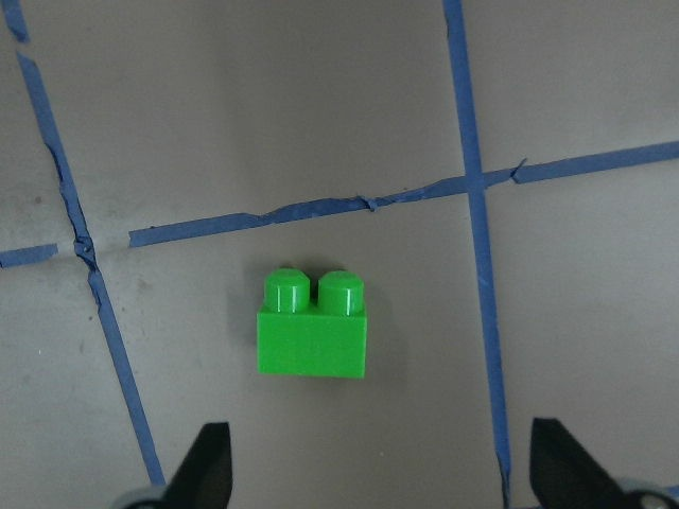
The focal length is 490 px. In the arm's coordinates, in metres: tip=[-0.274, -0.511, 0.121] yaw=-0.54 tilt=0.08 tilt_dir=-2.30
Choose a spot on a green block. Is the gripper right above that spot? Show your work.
Green block: pixel (308, 338)
Going straight down, the gripper lands at: (366, 317)
Offset right in the image ≈ -0.032 m
Offset up in the image ≈ -0.012 m
Image right, in the arm's axes = (cos(yaw), sin(yaw)) = (cos(-0.54), sin(-0.54)) = (0.858, -0.514)
Image up, in the arm's axes = (-sin(yaw), cos(yaw)) = (0.514, 0.858)
Move = offset right · image right + offset up · image up = -0.032 · (0.858, -0.514) + (-0.012) · (0.514, 0.858) = (-0.034, 0.006) m
Target = tip + move = (-0.274, -0.511) + (-0.034, 0.006) = (-0.308, -0.505) m
Distance to move = √((-0.034)² + 0.006²) = 0.035 m
Lined up (within 0.02 m)? 0.035 ≥ 0.02, so no
